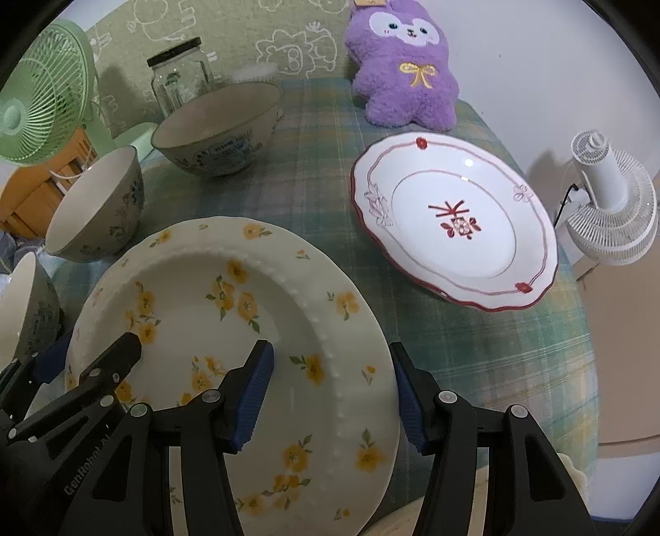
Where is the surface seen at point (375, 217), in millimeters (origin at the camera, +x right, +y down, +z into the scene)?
(29, -41, 154)

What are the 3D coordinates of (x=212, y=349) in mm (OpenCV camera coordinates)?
(-64, 37, 128)

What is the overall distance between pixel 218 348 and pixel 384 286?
0.110m

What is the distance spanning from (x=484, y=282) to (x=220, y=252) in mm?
163

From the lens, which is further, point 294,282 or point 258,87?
point 258,87

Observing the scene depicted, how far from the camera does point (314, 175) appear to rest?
0.710ft

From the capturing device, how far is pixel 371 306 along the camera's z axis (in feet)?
0.526

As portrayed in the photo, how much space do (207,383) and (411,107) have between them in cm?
31.9

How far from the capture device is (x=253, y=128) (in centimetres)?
16.2

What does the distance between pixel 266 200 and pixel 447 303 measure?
165 mm

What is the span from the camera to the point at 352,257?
17.6 centimetres

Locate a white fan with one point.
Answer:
(611, 206)

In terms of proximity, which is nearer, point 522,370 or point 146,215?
point 522,370

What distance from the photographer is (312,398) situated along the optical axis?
0.102m

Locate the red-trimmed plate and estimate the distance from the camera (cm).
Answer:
(454, 227), 18.0 cm

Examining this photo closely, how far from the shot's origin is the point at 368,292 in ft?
0.540

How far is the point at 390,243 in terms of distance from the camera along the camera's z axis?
14.4 cm

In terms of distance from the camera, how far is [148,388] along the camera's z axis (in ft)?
0.382
